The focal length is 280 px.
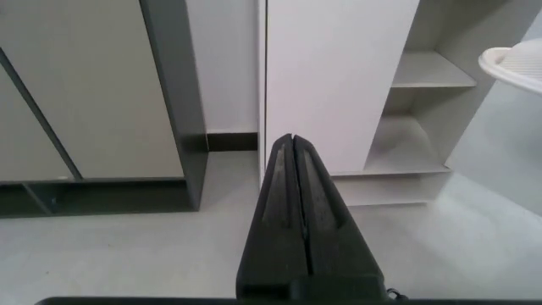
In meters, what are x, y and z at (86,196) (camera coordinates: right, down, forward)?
(-0.459, 0.098, 0.691)

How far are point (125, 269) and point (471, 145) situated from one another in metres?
0.794

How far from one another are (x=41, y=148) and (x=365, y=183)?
740mm

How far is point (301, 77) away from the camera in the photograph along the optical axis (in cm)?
48.7

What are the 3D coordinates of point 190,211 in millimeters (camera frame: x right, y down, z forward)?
(-201, 139, 706)

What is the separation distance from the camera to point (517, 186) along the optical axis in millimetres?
553

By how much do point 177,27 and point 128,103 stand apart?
189 millimetres

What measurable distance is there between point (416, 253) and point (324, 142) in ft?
1.139

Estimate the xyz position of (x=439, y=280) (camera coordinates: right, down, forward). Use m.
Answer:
(0.370, 0.270, 0.602)

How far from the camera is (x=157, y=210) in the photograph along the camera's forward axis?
69.2 centimetres

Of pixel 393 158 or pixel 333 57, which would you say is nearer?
pixel 333 57

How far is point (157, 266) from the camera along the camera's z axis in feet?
1.992

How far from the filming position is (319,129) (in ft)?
1.834

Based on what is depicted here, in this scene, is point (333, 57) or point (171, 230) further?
point (171, 230)

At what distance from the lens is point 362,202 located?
2.332ft

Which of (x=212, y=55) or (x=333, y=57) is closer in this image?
(x=333, y=57)

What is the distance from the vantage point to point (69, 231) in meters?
0.663

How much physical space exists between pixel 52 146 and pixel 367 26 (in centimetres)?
62.2

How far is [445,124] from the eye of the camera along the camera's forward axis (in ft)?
2.125

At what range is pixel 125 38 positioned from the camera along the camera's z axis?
431 millimetres

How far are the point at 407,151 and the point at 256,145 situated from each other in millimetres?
434
